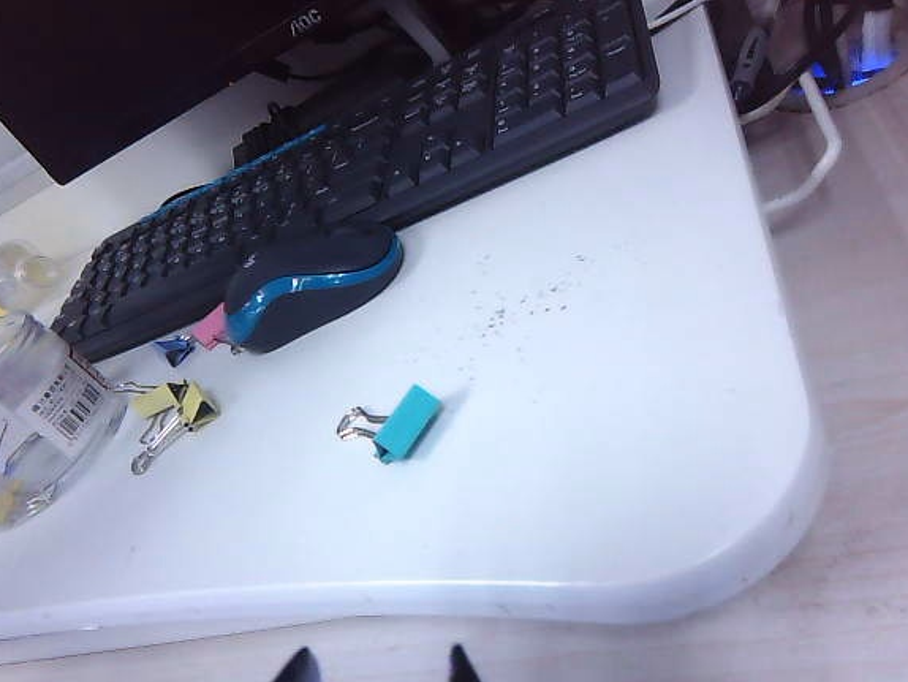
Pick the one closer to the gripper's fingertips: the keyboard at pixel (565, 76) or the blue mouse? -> The blue mouse.
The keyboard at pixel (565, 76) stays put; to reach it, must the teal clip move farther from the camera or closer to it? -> Farther.
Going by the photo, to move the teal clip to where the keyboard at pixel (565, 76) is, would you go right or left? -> Right.
